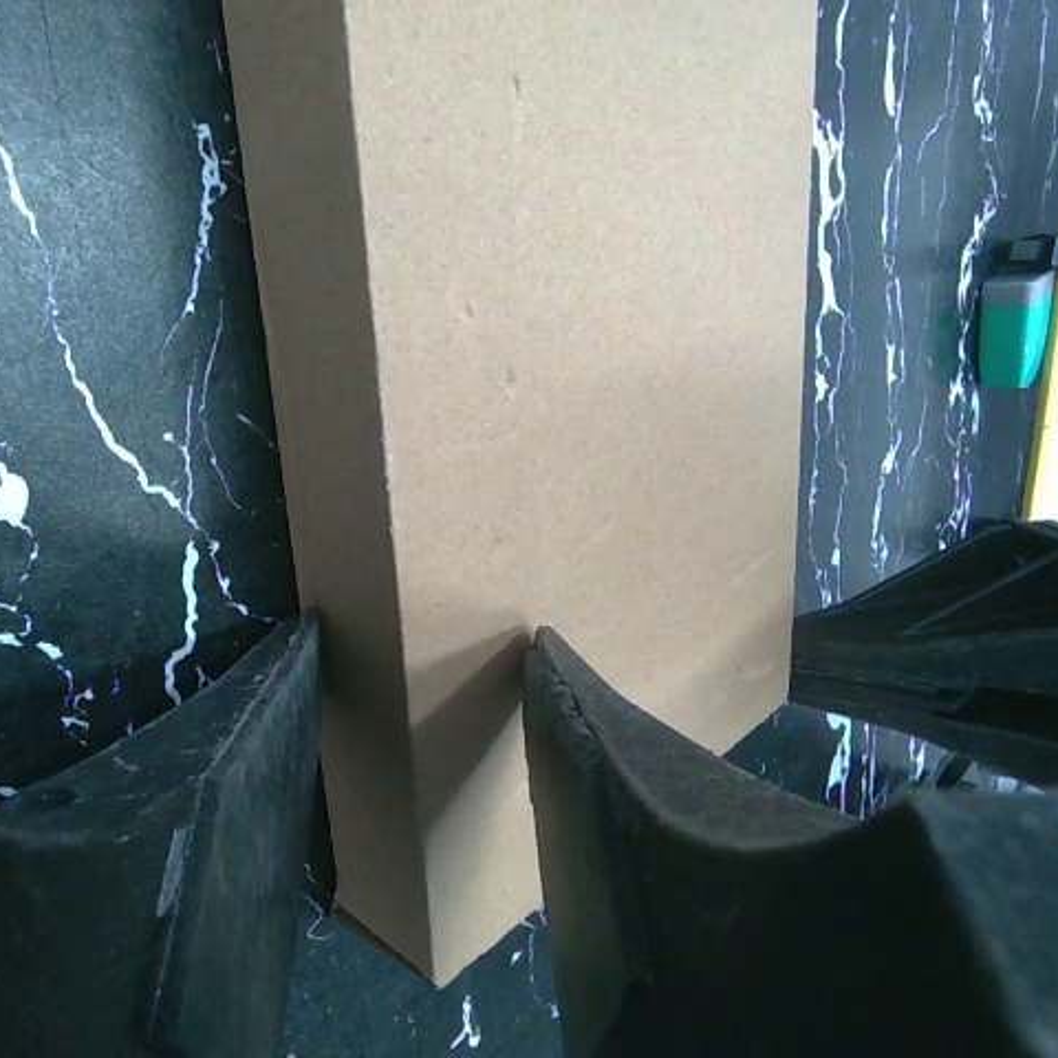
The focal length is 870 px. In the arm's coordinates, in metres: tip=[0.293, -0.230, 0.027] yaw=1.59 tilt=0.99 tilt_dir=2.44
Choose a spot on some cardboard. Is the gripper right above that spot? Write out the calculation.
Cardboard: pixel (530, 208)
Spot straight below the gripper: (418, 644)
Gap right in the picture ≈ 0.007 m
Gap up in the picture ≈ 0.070 m
Picture right, in the arm's axes = (cos(yaw), sin(yaw)) = (cos(1.59), sin(1.59)) = (-0.019, 1.000)
Picture up, in the arm's axes = (-sin(yaw), cos(yaw)) = (-1.000, -0.019)
Move = gap right × picture right + gap up × picture up = 0.007 × (-0.019, 1.000) + 0.070 × (-1.000, -0.019) = (-0.070, 0.006) m
Goal = tip + move = (0.293, -0.230) + (-0.070, 0.006) = (0.223, -0.224) m
Length of the move = √((-0.070)² + 0.006²) = 0.070 m
Lined up (within 0.02 m)? 0.070 ≥ 0.02, so no
